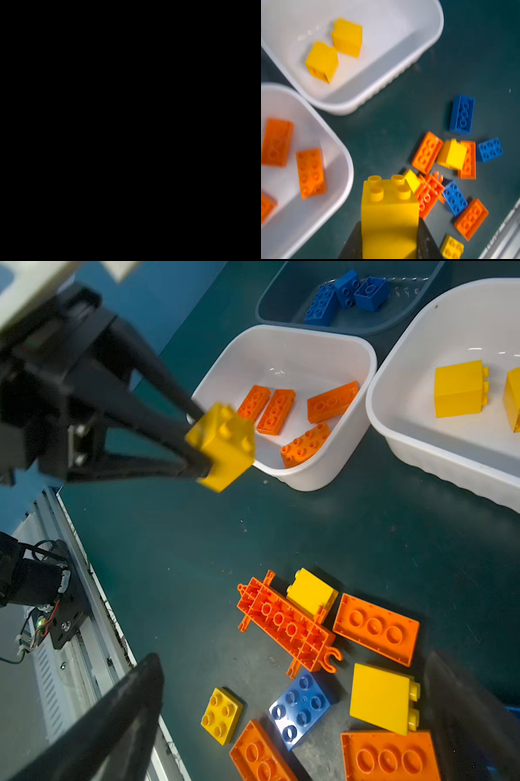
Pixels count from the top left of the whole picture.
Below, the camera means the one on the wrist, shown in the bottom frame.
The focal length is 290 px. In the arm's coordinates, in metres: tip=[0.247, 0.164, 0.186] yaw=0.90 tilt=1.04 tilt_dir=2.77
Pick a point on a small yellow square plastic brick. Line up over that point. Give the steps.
Small yellow square plastic brick: pixel (223, 446)
Going straight down, the gripper lands at: (374, 668)
Gap right in the image ≈ -0.041 m
Gap up in the image ≈ 0.104 m
Image right, in the arm's axes = (cos(yaw), sin(yaw)) = (cos(0.90), sin(0.90)) = (0.622, 0.783)
Image up, in the arm's axes = (-sin(yaw), cos(yaw)) = (-0.783, 0.622)
Move = gap right * image right + gap up * image up = -0.041 * (0.622, 0.783) + 0.104 * (-0.783, 0.622) = (-0.107, 0.033) m
New position = tip + move = (0.247, 0.164) + (-0.107, 0.033) = (0.140, 0.197) m
Distance to move = sqrt((-0.107)^2 + 0.033^2) = 0.112 m
Lined up before the move (within 0.02 m)? 0.112 >= 0.02, so no
